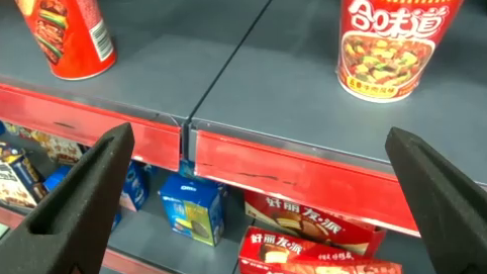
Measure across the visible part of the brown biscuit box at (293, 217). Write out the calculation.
Actual span ≈ 26.2 cm
Edge pixels: (246, 204), (379, 243)
Apparent span = sqrt((379 - 246)^2 + (243 - 204)^2) = 139 px
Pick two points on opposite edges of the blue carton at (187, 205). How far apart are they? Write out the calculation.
Actual span ≈ 12.9 cm
Edge pixels: (160, 196), (222, 218)
Apparent span = sqrt((222 - 160)^2 + (218 - 196)^2) = 66 px
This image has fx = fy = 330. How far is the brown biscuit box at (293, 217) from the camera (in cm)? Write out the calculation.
Depth = focal length * actual span / apparent span = 330 * 26.2 / 139 = 62.2 cm
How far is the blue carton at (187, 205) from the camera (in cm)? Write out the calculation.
Depth = focal length * actual span / apparent span = 330 * 12.9 / 66 = 64.5 cm
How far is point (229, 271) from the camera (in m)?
0.64
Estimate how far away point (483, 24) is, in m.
0.38
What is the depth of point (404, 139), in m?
0.11
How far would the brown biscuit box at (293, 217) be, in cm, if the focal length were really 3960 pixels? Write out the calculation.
Depth = focal length * actual span / apparent span = 3960 * 26.2 / 139 = 746.4 cm
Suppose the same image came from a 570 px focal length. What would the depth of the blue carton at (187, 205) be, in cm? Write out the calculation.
Depth = focal length * actual span / apparent span = 570 * 12.9 / 66 = 111.4 cm
